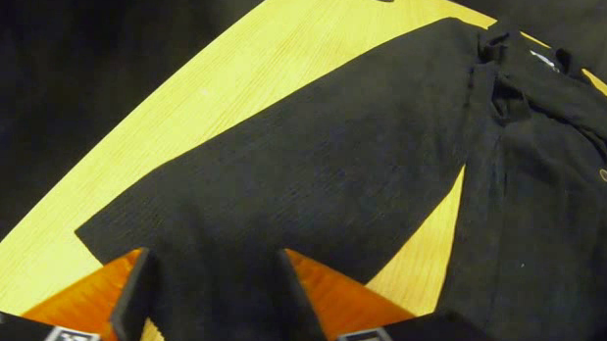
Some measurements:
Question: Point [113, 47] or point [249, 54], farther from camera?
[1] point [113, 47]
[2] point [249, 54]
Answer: [1] point [113, 47]

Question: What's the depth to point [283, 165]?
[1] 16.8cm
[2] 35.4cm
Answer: [1] 16.8cm

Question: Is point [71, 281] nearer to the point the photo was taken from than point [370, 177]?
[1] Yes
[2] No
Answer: [1] Yes

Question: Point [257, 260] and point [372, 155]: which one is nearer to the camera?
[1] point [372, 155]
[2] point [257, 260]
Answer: [2] point [257, 260]

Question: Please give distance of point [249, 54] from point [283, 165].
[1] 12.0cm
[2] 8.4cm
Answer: [1] 12.0cm

